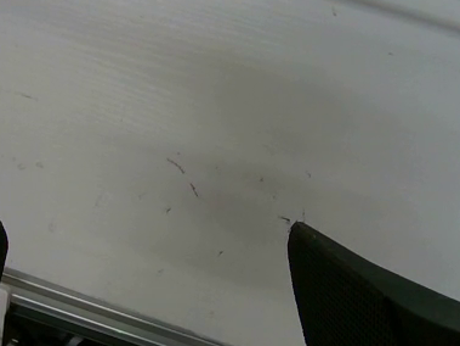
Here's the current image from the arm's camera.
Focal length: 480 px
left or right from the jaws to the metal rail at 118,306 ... left
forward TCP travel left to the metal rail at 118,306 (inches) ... 3
